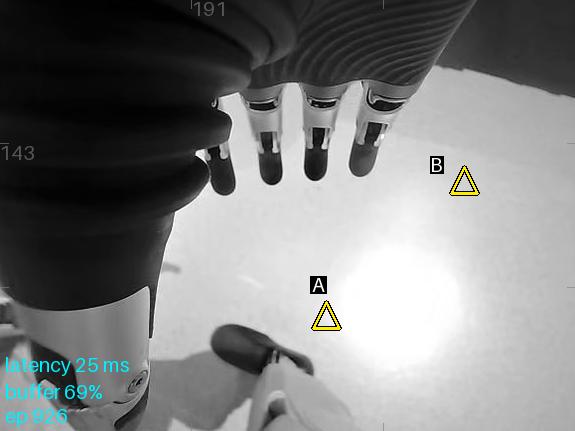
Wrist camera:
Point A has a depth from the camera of 0.542 meters.
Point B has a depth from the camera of 0.598 meters.
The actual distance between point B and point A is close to 0.380 meters.
